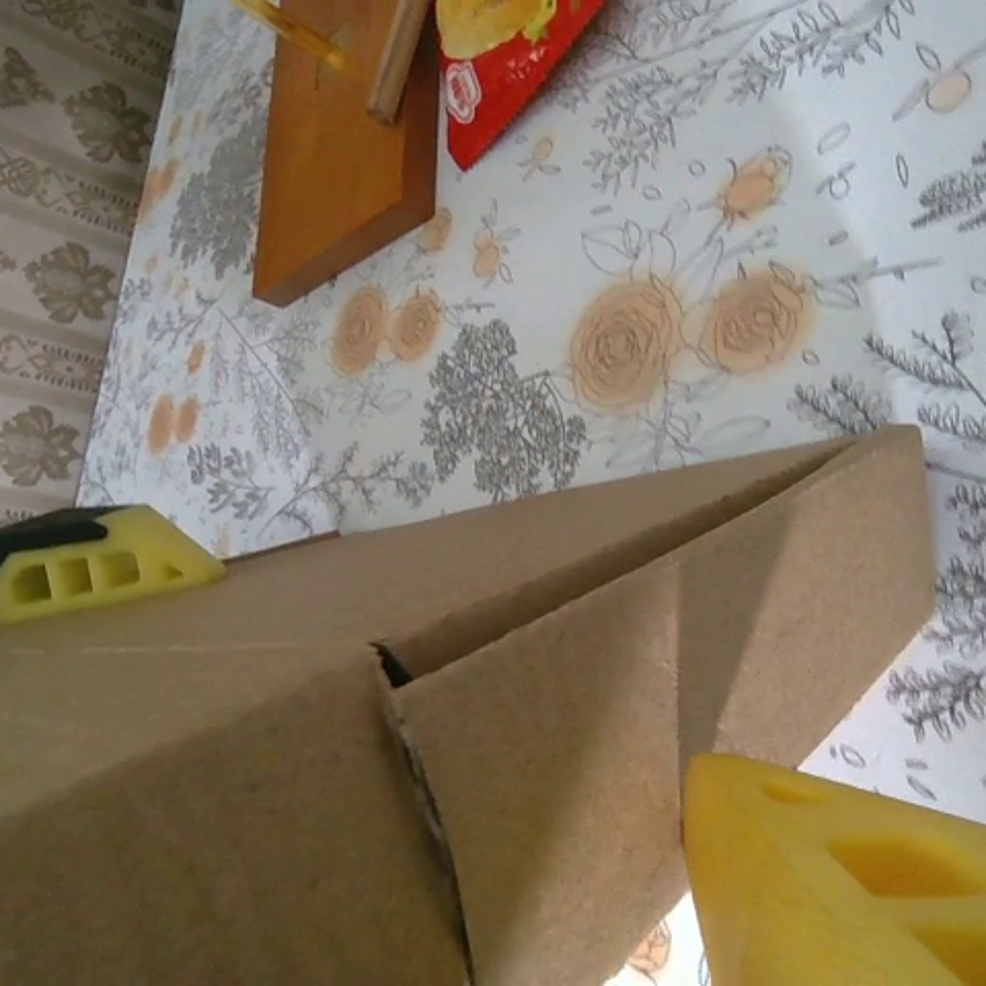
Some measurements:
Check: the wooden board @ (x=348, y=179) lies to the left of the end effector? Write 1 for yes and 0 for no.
1

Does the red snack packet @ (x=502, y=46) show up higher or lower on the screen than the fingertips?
The red snack packet @ (x=502, y=46) is higher in the camera image.

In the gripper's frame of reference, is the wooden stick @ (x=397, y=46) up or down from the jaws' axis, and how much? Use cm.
It's 9.8 centimetres up in the gripper's frame.

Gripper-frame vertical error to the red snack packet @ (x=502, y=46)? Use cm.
Move the gripper 9.6 centimetres up.

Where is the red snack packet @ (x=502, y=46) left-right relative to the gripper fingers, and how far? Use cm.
Roughly 1.9 centimetres right.

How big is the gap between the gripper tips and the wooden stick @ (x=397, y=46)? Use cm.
30.8 centimetres away.

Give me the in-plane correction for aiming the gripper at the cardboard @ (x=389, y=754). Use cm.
About 0.7 centimetres left and 2.3 centimetres up.

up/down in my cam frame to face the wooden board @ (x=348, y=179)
In the picture, up.

